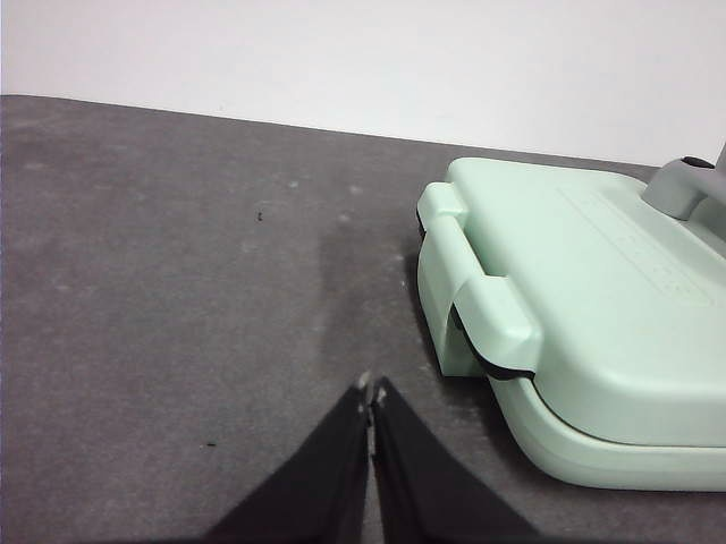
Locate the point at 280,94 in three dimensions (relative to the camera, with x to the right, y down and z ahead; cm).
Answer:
(-11.6, -22.9, 66.3)

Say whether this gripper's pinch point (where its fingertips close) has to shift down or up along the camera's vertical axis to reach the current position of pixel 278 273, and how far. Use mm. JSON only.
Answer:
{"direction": "up", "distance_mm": 29}

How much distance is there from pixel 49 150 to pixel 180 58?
0.203m

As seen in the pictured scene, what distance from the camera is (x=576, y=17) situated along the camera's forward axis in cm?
65.7

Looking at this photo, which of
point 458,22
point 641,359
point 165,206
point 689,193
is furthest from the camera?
point 458,22

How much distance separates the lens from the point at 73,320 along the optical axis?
30.4 cm

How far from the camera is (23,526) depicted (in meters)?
0.201

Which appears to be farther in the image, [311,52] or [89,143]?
[311,52]

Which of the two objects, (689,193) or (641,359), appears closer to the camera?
(641,359)

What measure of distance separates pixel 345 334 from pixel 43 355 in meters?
0.168

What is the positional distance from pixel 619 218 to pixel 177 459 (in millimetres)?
295

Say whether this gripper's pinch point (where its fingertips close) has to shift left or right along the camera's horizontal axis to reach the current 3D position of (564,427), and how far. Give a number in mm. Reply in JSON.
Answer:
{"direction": "right", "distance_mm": 80}

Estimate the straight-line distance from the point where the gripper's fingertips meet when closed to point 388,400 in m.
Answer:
0.019

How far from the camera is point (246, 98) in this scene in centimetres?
65.9

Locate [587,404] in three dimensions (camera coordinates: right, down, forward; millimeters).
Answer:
(86, 53, 207)

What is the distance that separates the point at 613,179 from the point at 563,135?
14.46 inches

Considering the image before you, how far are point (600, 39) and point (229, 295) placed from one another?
60.3 centimetres

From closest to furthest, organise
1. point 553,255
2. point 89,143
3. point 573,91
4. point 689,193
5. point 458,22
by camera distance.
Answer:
point 553,255 → point 689,193 → point 89,143 → point 458,22 → point 573,91

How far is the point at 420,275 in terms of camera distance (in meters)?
0.353

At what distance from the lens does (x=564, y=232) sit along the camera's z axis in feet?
0.999

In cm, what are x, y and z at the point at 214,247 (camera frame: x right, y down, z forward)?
(-12.0, -1.9, 39.6)

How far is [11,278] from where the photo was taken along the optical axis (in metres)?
0.327

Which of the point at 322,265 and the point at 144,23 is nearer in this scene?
the point at 322,265

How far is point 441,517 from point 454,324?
0.714 ft

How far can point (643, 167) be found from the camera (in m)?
0.742

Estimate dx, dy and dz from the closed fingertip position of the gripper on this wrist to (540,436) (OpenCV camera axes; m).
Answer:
(0.073, 0.042, 0.103)

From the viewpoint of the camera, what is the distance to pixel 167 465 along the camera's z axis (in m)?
0.234
